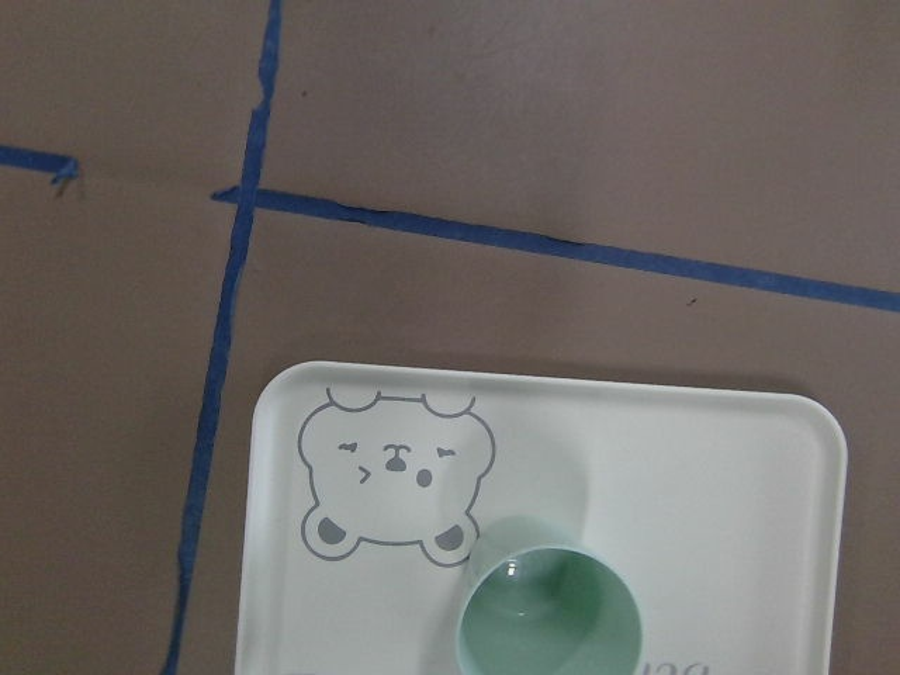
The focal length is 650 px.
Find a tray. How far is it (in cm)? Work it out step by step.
Location: (705, 492)
Edge pixels: (246, 515), (835, 557)
Apparent size = sqrt((835 - 246)^2 + (557 - 515)^2) = 590 px
Actual size: about 31.2 cm
Distance = focal length * actual size / apparent size = 650 * 31.2 / 590 = 34.4 cm
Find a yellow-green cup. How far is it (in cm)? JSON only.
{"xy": [544, 611], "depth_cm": 33.1}
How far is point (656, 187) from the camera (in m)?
0.348
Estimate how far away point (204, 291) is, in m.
0.339
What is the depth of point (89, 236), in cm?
33.7
